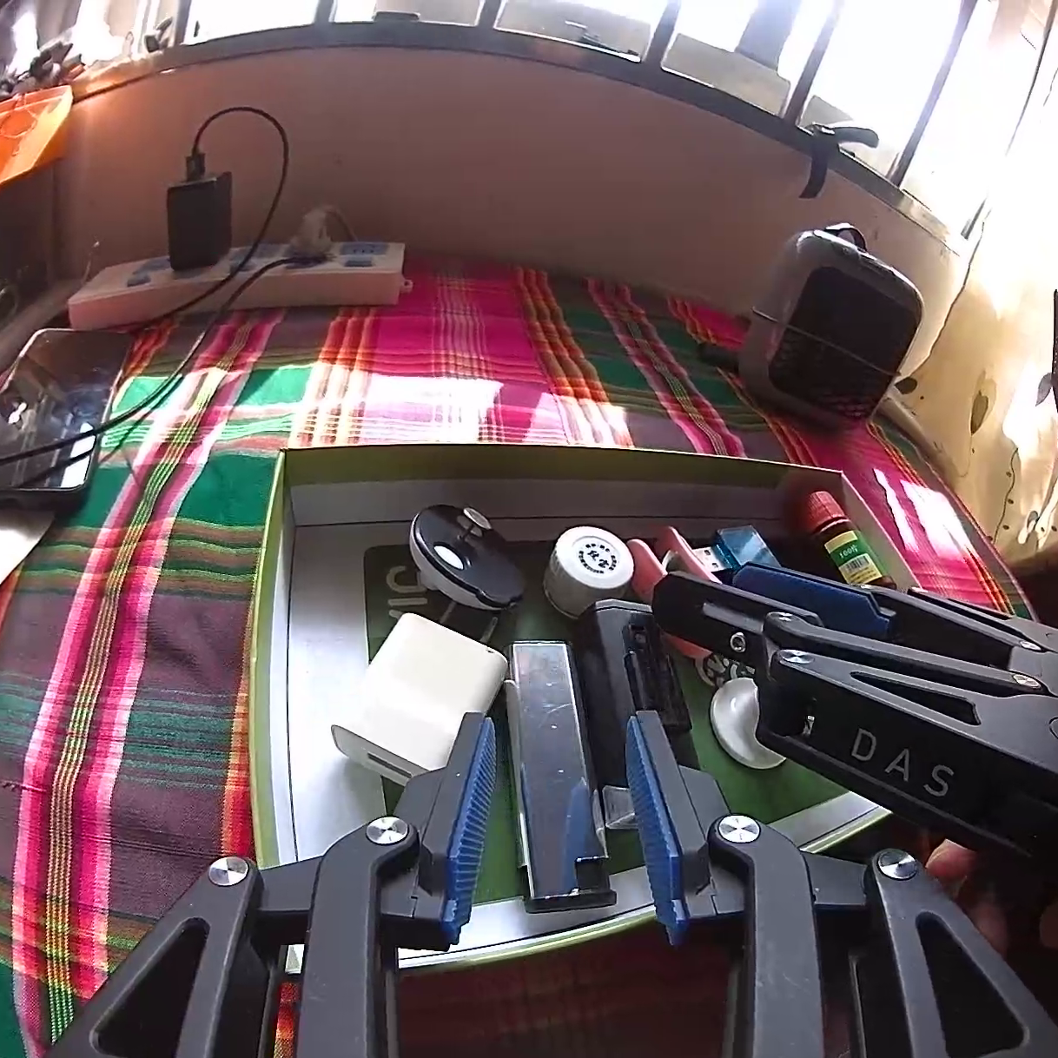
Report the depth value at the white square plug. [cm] Approx. 12.9 cm.
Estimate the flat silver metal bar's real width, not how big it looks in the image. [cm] Approx. 2.0 cm.
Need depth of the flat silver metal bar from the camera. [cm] Approx. 13.5 cm.
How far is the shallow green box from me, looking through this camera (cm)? Approx. 12.7 cm.
